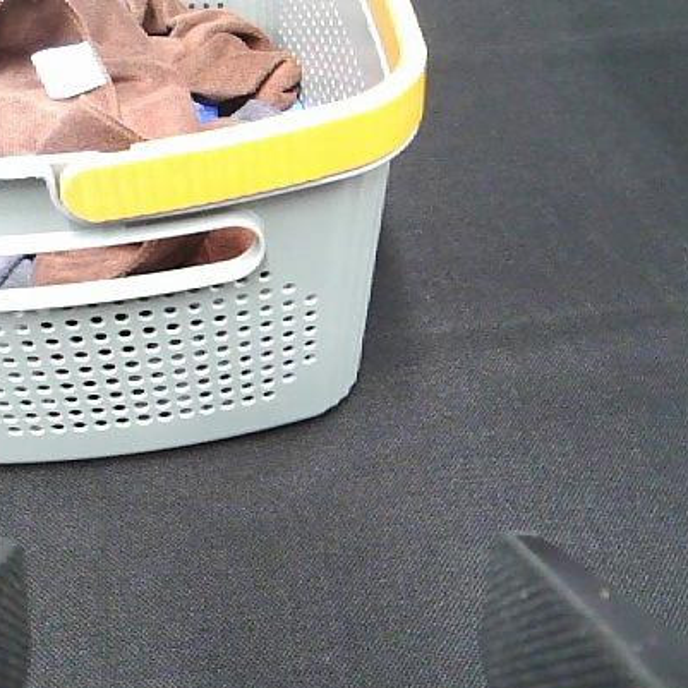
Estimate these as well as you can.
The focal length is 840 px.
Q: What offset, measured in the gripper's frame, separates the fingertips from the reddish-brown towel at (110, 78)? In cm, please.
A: 7.8 to the left, 5.8 up, 43.2 forward
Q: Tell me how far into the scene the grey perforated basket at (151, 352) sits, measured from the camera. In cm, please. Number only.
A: 36.9
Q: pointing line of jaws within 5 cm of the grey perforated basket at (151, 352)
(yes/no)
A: no
